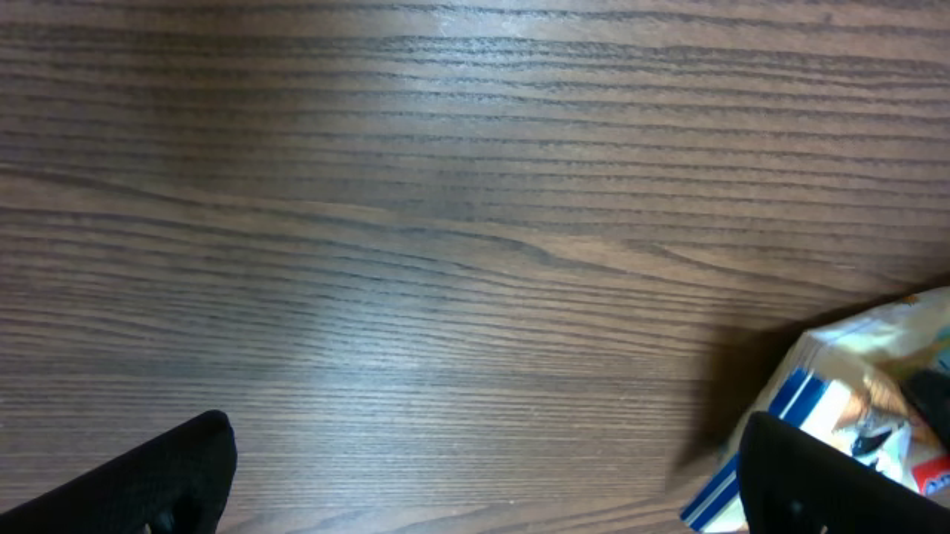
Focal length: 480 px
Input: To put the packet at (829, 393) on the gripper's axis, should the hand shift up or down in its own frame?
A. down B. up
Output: A. down
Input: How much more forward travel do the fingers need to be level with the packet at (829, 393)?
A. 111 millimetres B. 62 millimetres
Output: A. 111 millimetres
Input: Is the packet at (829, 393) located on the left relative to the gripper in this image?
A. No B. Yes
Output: A. No
